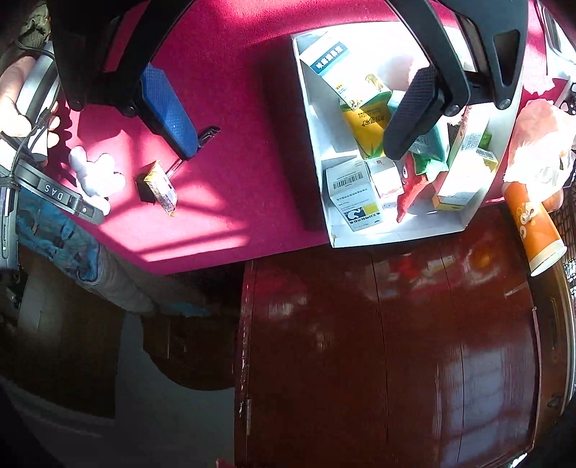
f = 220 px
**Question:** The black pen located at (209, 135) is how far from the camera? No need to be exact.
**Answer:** 23 centimeters

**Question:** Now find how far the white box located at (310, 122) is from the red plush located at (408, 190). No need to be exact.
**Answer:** 16 centimeters

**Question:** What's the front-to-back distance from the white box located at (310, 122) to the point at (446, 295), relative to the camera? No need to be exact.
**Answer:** 9 centimeters

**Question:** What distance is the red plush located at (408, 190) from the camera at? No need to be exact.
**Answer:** 25 centimeters

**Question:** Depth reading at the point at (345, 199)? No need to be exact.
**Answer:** 24 centimeters

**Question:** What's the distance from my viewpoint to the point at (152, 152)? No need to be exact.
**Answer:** 24 centimeters

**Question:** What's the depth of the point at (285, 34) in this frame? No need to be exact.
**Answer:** 14 centimeters

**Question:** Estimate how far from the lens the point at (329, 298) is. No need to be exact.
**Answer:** 36 centimeters

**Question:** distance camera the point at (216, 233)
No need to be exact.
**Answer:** 39 centimeters

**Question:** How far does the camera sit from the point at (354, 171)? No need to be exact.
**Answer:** 24 centimeters

